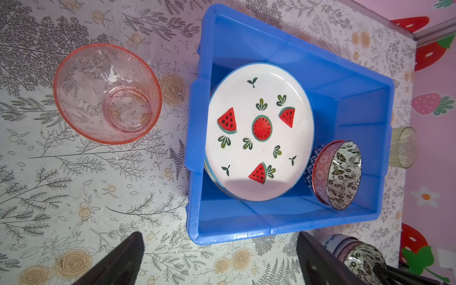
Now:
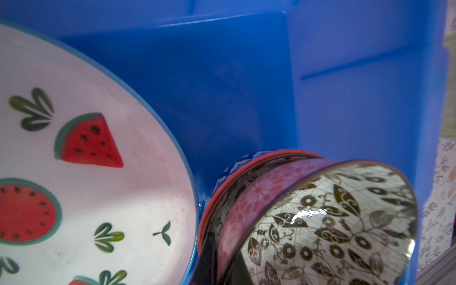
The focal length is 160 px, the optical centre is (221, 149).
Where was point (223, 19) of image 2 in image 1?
[317, 94]
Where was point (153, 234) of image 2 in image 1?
[289, 158]
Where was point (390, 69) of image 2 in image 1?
[374, 127]
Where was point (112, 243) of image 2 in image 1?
[277, 154]
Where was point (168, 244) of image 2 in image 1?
[292, 165]
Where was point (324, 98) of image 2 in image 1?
[349, 134]
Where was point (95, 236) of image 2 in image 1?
[274, 148]
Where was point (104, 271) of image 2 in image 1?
[270, 165]
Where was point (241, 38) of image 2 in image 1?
[320, 102]
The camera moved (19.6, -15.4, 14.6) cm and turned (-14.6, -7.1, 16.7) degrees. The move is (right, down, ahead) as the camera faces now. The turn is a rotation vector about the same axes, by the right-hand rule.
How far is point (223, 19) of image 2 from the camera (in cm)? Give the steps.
In image 1: (317, 94)
Lens distortion: small, but non-square pixels can throw off triangulation
Estimated depth ≈ 13.4 cm
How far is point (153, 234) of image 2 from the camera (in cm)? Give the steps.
In image 1: (289, 158)
Lens distortion: small, but non-square pixels can throw off triangulation
Estimated depth ≈ 11.7 cm
